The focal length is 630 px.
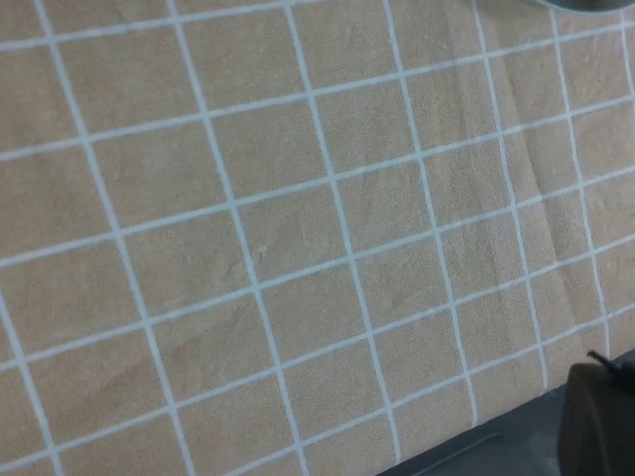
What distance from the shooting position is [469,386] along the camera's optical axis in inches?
12.99

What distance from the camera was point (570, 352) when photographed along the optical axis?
1.156ft

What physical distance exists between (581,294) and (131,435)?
24.6cm

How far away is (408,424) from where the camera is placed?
0.318 meters

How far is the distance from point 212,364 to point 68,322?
0.061 meters

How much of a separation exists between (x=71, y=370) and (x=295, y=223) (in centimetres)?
11.0

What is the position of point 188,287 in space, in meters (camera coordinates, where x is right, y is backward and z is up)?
(-0.055, -0.275, -0.021)

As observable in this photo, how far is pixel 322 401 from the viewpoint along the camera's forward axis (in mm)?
301

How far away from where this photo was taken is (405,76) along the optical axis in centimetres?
30.5

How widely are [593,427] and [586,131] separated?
29.2 cm

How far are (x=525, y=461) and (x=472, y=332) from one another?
9.2 cm

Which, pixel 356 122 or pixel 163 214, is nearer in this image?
pixel 163 214

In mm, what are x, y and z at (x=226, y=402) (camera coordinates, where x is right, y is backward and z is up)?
(-40, -285, -73)

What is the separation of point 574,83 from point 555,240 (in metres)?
0.087

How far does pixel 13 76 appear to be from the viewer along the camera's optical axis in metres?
0.247

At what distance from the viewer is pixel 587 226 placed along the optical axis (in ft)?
1.151

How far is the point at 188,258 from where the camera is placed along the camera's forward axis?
27.5 cm

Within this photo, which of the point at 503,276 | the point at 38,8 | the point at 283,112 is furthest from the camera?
the point at 503,276

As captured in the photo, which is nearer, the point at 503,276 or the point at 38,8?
the point at 38,8

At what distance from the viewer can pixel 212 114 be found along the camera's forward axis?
27.4 cm

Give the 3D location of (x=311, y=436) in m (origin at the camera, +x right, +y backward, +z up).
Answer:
(-0.003, -0.300, -0.094)

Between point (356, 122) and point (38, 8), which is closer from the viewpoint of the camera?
point (38, 8)

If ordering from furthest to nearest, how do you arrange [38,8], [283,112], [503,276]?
[503,276]
[283,112]
[38,8]
